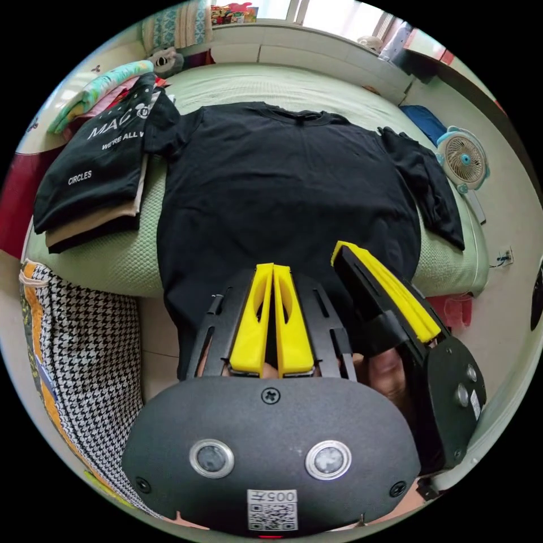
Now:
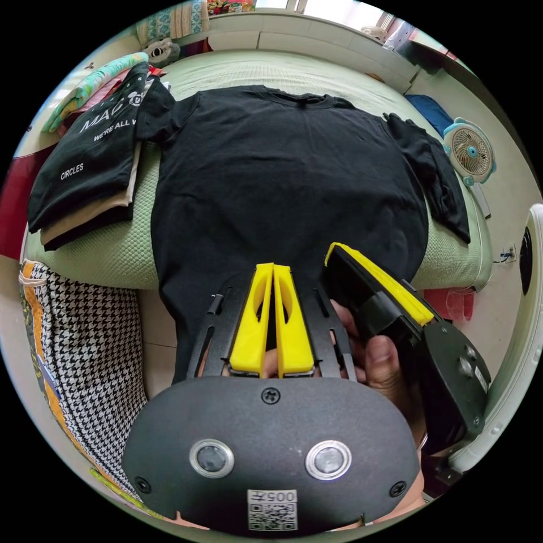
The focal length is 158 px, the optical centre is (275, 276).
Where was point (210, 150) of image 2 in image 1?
[214, 165]
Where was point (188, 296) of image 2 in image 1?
[192, 303]
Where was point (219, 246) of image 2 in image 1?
[222, 257]
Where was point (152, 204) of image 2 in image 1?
[158, 215]
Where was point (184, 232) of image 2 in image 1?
[189, 243]
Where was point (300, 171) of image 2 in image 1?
[298, 187]
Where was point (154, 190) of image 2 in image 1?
[160, 202]
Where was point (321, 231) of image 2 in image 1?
[317, 244]
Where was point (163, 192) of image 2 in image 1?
[169, 204]
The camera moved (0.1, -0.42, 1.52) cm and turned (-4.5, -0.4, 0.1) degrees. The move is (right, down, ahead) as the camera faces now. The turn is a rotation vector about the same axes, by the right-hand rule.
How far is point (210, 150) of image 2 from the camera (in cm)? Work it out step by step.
Match in image 1: (214, 165)
Lens distortion: too large to triangulate
Depth by eye ≈ 22.9 cm
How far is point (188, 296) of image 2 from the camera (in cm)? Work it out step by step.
Match in image 1: (192, 303)
Lens distortion: too large to triangulate
Depth by eye ≈ 19.7 cm
